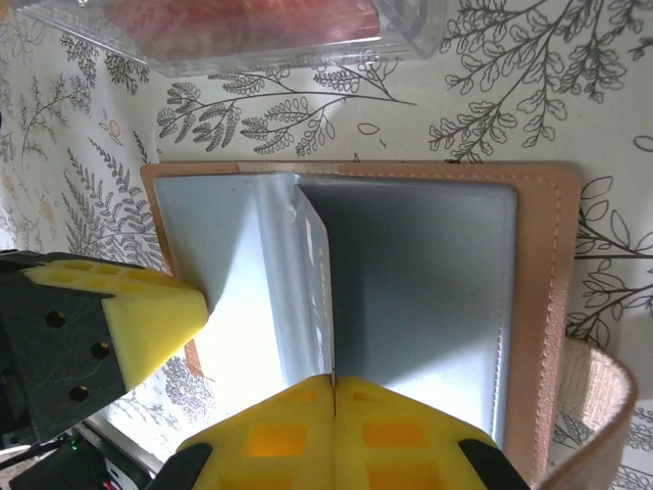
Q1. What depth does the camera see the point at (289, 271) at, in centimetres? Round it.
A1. Around 14 centimetres.

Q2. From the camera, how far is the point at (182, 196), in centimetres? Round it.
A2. It's roughly 16 centimetres from the lens.

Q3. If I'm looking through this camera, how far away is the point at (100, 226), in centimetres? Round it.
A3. Around 22 centimetres.

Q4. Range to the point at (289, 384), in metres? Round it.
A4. That's 0.16 metres.

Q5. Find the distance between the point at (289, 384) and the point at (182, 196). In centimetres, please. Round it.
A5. 8 centimetres

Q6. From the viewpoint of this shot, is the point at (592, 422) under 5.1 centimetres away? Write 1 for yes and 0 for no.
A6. 0

